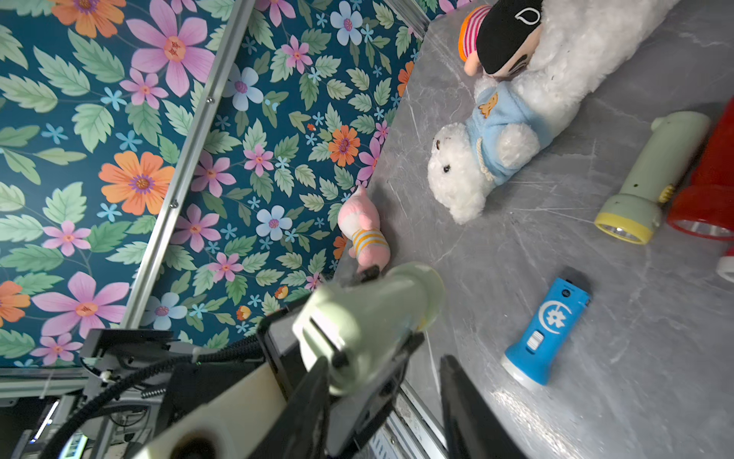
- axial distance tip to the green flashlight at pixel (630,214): 16.1 centimetres
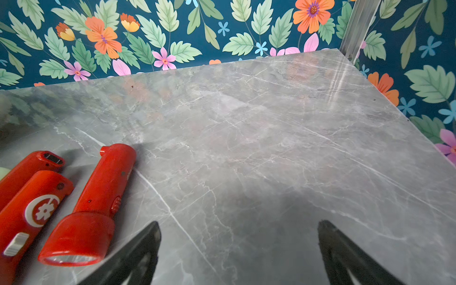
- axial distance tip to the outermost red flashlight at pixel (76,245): 2.1 centimetres
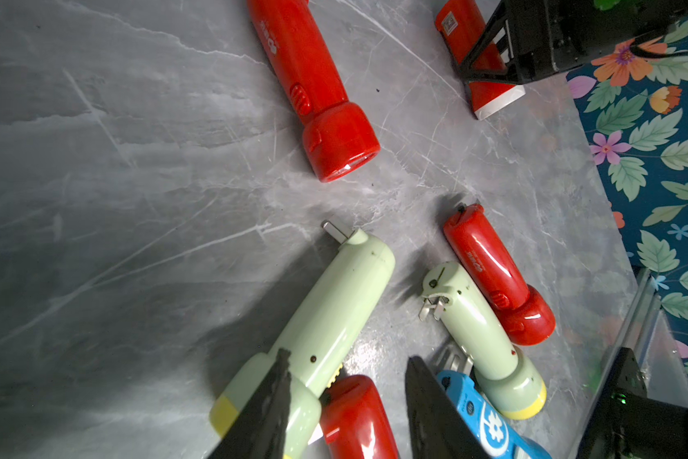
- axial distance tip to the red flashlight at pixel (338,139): 10.0 centimetres
